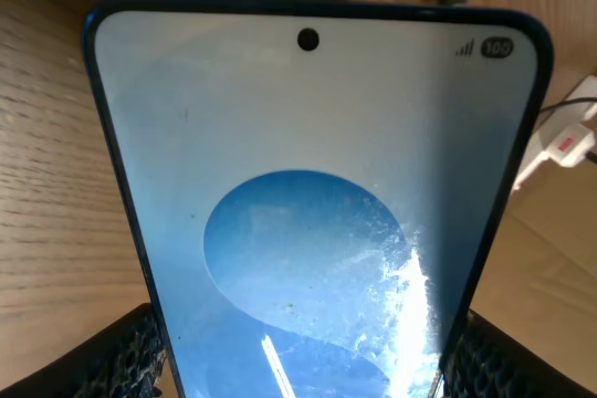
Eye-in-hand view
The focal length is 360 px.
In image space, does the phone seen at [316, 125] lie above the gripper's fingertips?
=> Yes.
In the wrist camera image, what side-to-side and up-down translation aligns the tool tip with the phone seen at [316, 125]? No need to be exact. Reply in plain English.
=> Move 2 mm to the right and 56 mm up to align with the phone.
